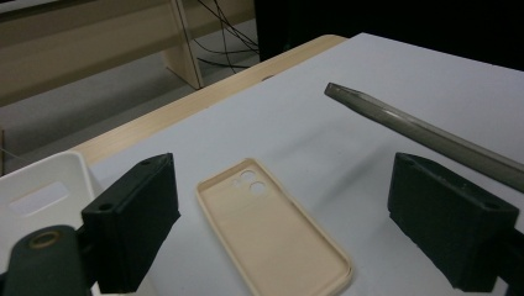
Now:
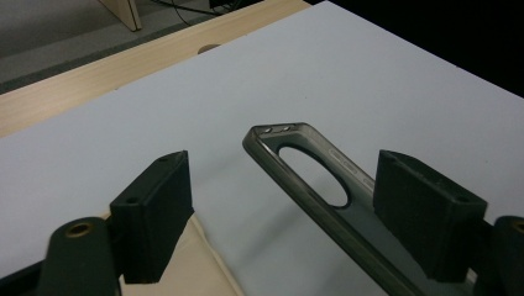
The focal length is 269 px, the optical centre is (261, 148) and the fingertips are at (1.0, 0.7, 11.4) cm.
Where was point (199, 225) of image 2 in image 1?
[279, 183]
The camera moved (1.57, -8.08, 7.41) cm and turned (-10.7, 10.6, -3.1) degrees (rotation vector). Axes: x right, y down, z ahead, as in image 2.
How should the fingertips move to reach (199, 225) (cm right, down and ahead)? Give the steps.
In image 1: (279, 183)
Lens distortion: small
Without the rotation = (279, 183) rotated by (10.7, -10.6, 3.1) degrees = (228, 132)
Disparity in y = 132 − 225 = -93 px
Pixels from centre = 132 − 148 = -16 px
Depth = (focal length × move down − pixels from centre × move ahead) ÷ disparity = (269 × (-8.08) − (-16) × 7.41) ÷ (-93) = (-2173.52 − (-118.56)) ÷ (-93) = -2054.96 ÷ (-93) = 22.1 cm
Right of the camera = (x − centre x) × depth ÷ focal length = (199 − 261) × 22.1 ÷ 269 = -5.1 cm
Down from the camera = (y − centre y) × depth ÷ focal length = (225 − 148) × 22.1 ÷ 269 = 6.3 cm
Offset = (right, down, depth) − fingertips = (-5.1, 6.3, 22.1) − (1.0, 0.7, 11.4) = (-6.1, 5.6, 10.7) cm
Would the fingertips close on that exact spot? no
